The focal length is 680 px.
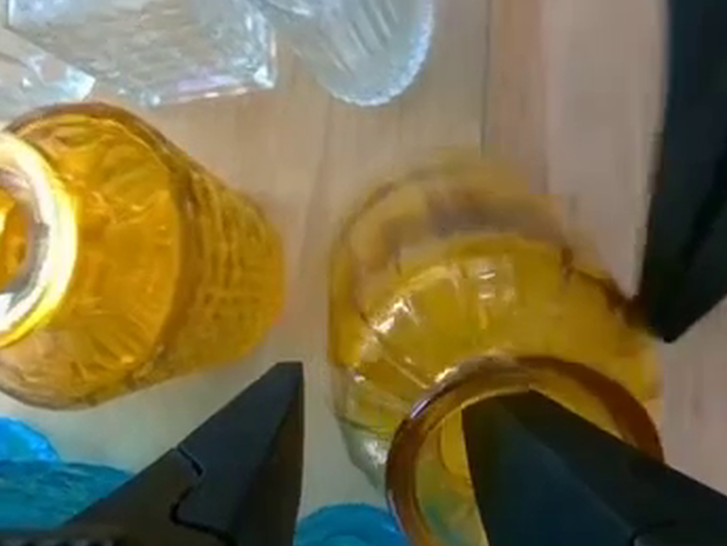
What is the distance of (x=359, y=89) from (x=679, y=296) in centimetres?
12.4

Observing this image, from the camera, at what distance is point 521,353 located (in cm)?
10.3

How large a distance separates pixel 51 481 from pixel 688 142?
16.7 cm

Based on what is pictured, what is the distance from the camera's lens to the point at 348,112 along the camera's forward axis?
220 millimetres

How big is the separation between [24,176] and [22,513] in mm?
78

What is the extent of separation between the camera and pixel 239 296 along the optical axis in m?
0.18

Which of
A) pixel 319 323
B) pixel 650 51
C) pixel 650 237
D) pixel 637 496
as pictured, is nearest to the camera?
pixel 637 496

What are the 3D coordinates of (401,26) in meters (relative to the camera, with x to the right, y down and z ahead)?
(0.010, -0.070, 0.195)

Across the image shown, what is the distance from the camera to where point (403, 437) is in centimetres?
10.4

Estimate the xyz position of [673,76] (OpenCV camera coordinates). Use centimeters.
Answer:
(4.8, -3.1, 10.8)

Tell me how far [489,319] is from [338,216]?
0.12 m

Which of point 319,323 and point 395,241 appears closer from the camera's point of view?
point 395,241

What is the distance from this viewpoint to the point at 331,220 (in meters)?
0.22

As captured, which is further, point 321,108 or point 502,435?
point 321,108

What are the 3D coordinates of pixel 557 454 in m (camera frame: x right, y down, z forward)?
(0.021, 0.020, 0.075)

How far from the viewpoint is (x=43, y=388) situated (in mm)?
150

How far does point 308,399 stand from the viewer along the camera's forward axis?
0.702 feet

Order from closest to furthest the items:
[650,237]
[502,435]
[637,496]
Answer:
1. [637,496]
2. [502,435]
3. [650,237]

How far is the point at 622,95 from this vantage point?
34.2cm

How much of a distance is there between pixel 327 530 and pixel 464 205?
0.356 ft

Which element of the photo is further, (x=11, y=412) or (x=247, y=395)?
(x=11, y=412)

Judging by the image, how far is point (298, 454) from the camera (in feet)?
0.31

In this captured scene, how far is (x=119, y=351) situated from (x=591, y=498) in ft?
0.36
